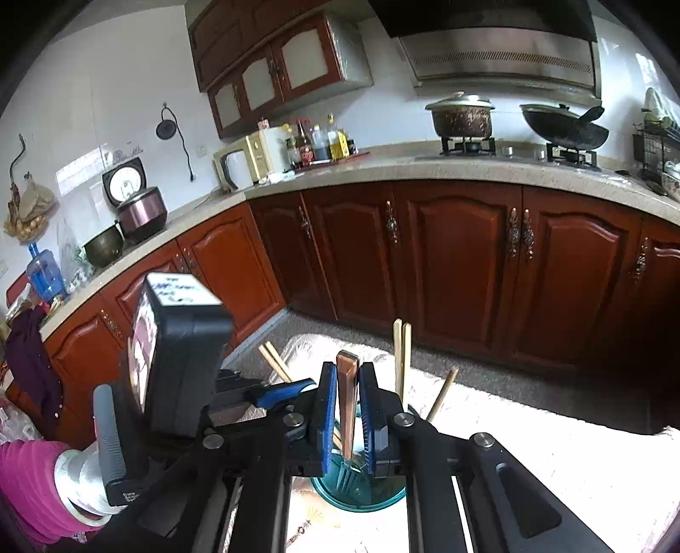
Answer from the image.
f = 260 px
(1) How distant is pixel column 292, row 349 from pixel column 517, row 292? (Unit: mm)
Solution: 688
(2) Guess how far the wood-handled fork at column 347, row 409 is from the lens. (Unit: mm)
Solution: 120
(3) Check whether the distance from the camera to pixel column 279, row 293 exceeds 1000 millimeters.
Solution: yes
